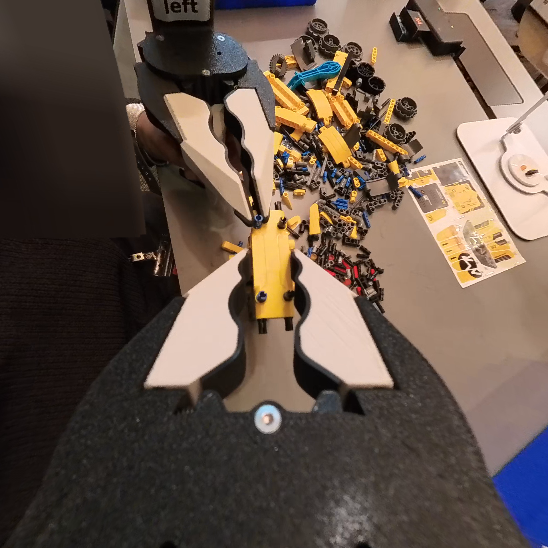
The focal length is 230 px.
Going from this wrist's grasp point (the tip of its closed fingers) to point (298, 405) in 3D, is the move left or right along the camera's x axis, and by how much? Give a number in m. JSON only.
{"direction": "right", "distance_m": 0.025}

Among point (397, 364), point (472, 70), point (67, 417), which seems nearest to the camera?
point (397, 364)

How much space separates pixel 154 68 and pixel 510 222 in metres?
0.492

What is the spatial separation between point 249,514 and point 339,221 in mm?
302

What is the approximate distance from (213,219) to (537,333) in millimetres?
456

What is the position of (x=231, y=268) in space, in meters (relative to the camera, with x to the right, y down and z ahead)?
(-0.021, -0.003, 0.113)

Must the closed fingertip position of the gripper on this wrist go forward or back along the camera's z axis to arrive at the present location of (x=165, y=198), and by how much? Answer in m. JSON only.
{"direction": "forward", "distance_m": 0.128}

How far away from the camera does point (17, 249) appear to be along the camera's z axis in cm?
20.6

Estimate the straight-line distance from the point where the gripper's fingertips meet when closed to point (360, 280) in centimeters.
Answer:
17.4

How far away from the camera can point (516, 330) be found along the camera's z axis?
12.13 inches

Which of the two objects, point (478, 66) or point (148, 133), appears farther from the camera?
point (478, 66)

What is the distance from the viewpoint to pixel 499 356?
0.293 m

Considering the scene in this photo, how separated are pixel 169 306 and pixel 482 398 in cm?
37.0

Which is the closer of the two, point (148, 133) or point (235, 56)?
point (235, 56)

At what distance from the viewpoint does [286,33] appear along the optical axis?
397 millimetres

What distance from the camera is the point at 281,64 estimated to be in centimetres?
35.3

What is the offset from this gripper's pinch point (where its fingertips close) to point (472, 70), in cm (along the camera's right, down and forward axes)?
(39.2, -38.8, 30.1)

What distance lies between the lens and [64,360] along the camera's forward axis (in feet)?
0.701

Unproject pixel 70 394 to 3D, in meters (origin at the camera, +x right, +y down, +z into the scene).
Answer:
(-0.190, 0.112, 0.214)

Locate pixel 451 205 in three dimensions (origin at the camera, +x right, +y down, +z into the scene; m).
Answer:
(0.271, -0.104, 0.350)

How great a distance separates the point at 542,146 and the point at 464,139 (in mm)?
173

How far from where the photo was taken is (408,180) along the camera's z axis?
0.351 meters

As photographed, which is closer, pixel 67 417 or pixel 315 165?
pixel 67 417

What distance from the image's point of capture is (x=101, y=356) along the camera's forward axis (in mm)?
242

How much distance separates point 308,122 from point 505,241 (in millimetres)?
344

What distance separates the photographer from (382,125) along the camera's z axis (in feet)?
1.154

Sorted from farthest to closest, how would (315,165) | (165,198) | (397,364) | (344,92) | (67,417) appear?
(344,92), (315,165), (165,198), (67,417), (397,364)
